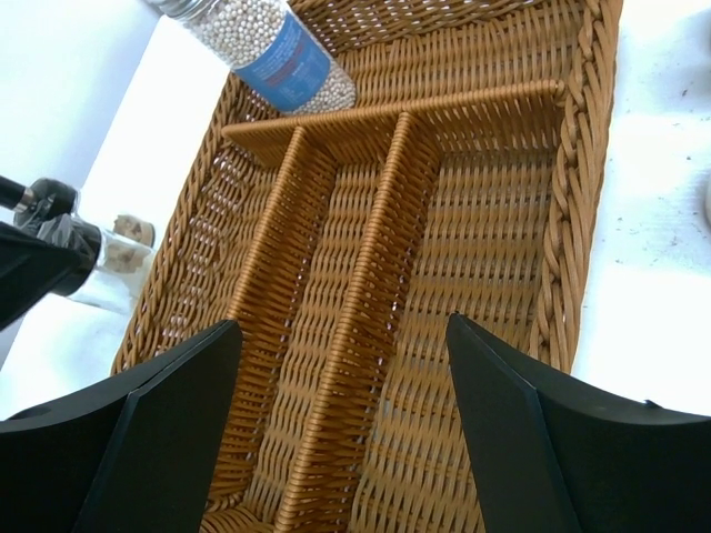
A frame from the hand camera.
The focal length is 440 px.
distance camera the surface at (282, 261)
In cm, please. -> 30 centimetres
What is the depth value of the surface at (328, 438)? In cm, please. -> 22 centimetres
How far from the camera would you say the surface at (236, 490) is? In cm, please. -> 28 centimetres
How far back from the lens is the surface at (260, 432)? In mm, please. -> 289 millimetres
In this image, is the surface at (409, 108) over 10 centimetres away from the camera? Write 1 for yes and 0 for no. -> 1
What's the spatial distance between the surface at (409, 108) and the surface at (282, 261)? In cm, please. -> 13 centimetres
